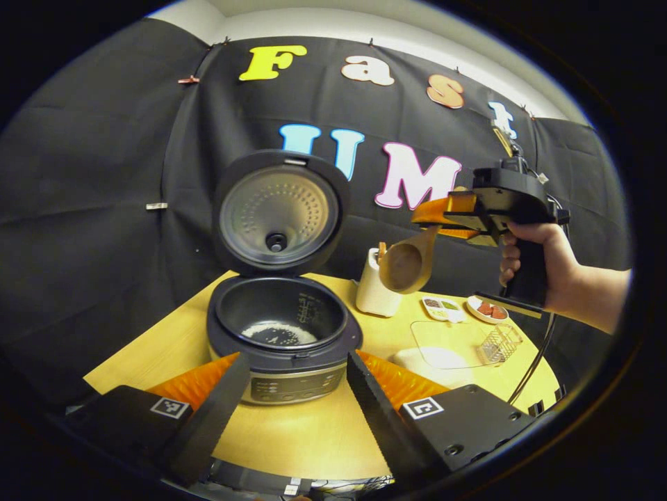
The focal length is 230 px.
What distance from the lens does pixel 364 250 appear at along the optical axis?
880mm

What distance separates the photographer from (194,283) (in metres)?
0.866

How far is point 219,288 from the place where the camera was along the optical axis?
0.339 metres

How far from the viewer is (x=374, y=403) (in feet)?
0.274

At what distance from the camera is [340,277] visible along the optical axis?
0.902 metres

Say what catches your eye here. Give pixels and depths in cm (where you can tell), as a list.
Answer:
- wooden spoon (404, 264)
- chopstick holder (372, 292): 61.2 cm
- bench (299, 435)

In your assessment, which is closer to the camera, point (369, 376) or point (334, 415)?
point (369, 376)

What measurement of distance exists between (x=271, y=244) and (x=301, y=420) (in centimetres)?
35.1

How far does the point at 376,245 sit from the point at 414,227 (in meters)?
0.179

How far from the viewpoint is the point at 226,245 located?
13.71 inches

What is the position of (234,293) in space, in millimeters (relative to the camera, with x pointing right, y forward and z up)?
(-168, 347, -85)

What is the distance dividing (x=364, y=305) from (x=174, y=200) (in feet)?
2.901

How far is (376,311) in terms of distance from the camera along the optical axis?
62.1 centimetres

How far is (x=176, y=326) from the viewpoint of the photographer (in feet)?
1.242

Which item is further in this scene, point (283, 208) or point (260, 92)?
point (260, 92)

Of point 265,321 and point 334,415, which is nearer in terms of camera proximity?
point 334,415

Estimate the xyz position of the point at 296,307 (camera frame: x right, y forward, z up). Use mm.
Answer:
(-73, 430, -132)

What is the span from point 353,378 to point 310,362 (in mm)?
131
